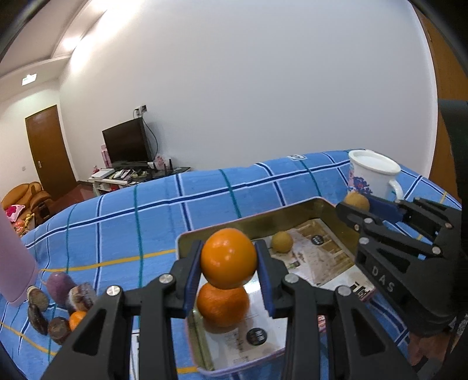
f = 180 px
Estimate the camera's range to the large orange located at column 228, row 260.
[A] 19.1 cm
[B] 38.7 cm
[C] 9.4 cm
[C]

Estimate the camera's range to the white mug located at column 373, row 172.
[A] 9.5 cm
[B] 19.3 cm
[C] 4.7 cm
[B]

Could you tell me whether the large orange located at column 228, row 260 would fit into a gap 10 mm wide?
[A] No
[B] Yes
[A]

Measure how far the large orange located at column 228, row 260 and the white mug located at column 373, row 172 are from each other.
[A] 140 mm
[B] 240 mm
[B]

